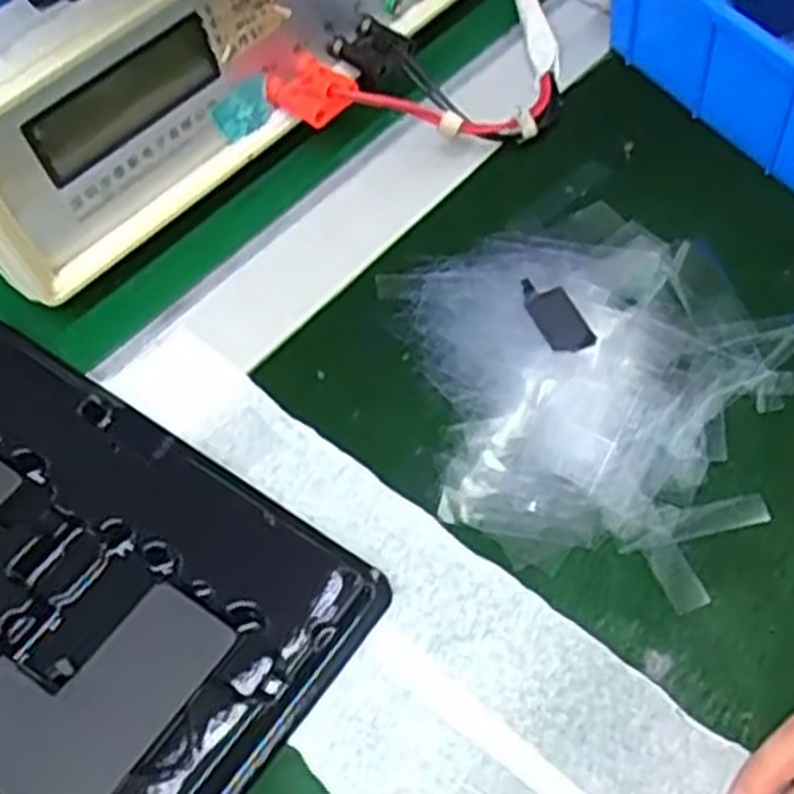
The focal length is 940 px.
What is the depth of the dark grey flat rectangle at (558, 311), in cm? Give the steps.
Edge pixels: (526, 278), (577, 352)
Real size ≈ 3.6 cm
Size in the image = √((577 − 526)² + (352 − 278)²) = 90 px
Distance from the camera = focal length × real size ÷ size in the image = 940 × 3.6 ÷ 90 = 37.6 cm
